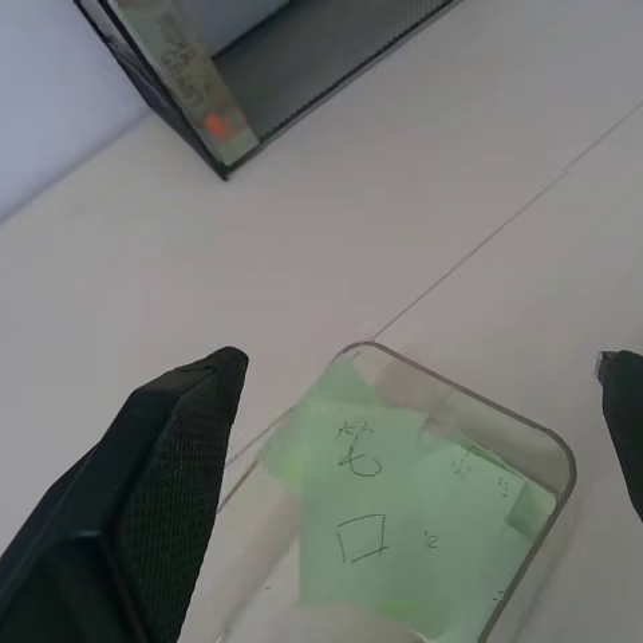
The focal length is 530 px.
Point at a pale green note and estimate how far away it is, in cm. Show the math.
Location: (365, 559)
Endpoints: (371, 406), (374, 610)
Span in pixels = √((374 − 371)² + (610 − 406)²) = 204 px
Physical span ≈ 7.6 cm
Distance = focal length × physical span ÷ span in pixels = 530 × 7.6 ÷ 204 = 19.7 cm
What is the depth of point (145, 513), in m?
0.062
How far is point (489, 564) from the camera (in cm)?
19.1
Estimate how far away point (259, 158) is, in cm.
41.6
